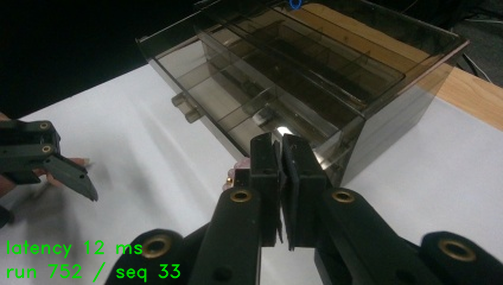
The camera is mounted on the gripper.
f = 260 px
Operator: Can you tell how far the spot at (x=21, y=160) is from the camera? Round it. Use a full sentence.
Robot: The range from the camera to the spot at (x=21, y=160) is 18 cm.
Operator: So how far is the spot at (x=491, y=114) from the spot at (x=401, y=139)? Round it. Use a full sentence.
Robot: The actual distance between the spot at (x=491, y=114) and the spot at (x=401, y=139) is close to 13 cm.
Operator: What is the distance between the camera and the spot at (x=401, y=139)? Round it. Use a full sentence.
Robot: The distance from the camera to the spot at (x=401, y=139) is 28 cm.
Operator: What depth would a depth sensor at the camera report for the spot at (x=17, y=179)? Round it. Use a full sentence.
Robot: Seen from the camera, the spot at (x=17, y=179) lies at a depth of 20 cm.
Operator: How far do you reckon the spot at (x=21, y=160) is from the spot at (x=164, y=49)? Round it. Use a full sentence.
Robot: The spot at (x=21, y=160) and the spot at (x=164, y=49) sit about 17 cm from each other.
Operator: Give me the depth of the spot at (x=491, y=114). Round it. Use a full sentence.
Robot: From where the picture was taken, the spot at (x=491, y=114) is about 31 cm away.
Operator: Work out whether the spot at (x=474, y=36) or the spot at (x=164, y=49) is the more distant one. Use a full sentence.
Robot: When the spot at (x=474, y=36) and the spot at (x=164, y=49) are compared by camera distance, the farther is the spot at (x=474, y=36).
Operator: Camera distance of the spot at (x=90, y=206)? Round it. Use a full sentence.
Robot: By my estimate, the spot at (x=90, y=206) is 26 cm from the camera.
